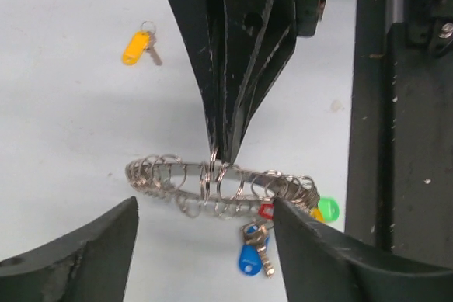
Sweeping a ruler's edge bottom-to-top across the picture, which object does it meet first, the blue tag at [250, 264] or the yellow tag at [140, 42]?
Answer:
The blue tag.
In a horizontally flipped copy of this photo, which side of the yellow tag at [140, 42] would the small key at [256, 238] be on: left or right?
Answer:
Left.
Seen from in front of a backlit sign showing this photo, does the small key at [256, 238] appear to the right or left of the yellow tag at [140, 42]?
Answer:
Right.
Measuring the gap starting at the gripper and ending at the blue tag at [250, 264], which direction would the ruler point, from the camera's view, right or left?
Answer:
Right.
